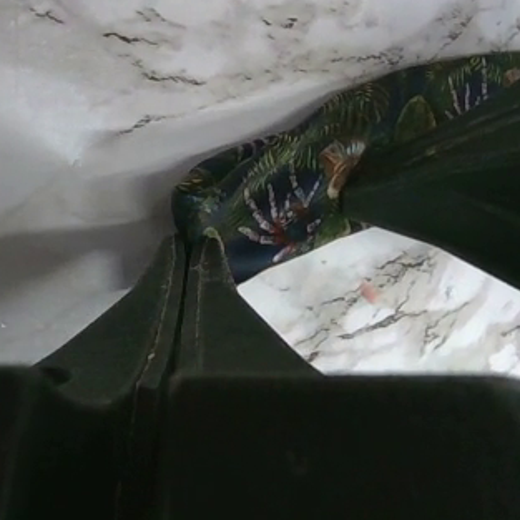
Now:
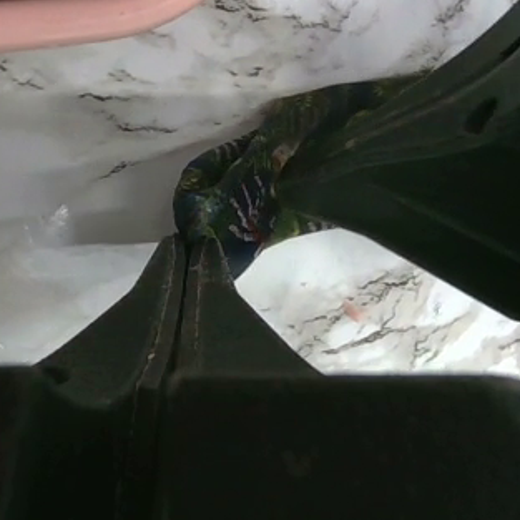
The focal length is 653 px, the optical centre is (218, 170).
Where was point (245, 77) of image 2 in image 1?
[279, 28]
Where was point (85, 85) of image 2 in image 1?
[111, 23]
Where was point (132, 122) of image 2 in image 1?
[159, 70]
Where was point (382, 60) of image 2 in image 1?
[414, 21]
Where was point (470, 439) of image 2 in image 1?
on the gripper
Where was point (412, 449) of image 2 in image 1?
on the gripper
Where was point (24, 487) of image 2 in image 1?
on the gripper
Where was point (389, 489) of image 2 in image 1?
on the gripper
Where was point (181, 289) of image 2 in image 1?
on the gripper
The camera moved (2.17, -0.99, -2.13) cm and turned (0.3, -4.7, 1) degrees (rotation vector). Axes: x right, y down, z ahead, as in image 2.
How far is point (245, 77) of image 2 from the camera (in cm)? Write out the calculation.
In image 1: (279, 28)
Lens distortion: small
Corrected for the turn = (279, 28) rotated by (-0.3, 4.7, -1) degrees = (331, 29)
Disparity in x = 331 - 245 = 86 px
Pixels from centre = 331 - 218 = 113 px
Depth = (focal length * move right - pixels from centre * move ahead) / disparity = (653 * 2.17 - 113 * (-2.13)) / 86 = (1417.01 - (-240.69)) / 86 = 1657.7 / 86 = 19.3 cm
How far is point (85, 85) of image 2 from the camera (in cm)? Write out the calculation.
In image 1: (111, 23)
Lens distortion: small
Corrected for the turn = (111, 23) rotated by (-0.3, 4.7, -1) degrees = (163, 29)
Disparity in x = 163 - 85 = 78 px
Pixels from centre = 163 - 218 = -55 px
Depth = (focal length * move right - pixels from centre * move ahead) / disparity = (653 * 2.17 - (-55) * (-2.13)) / 78 = (1417.01 - 117.15) / 78 = 1299.86 / 78 = 16.7 cm
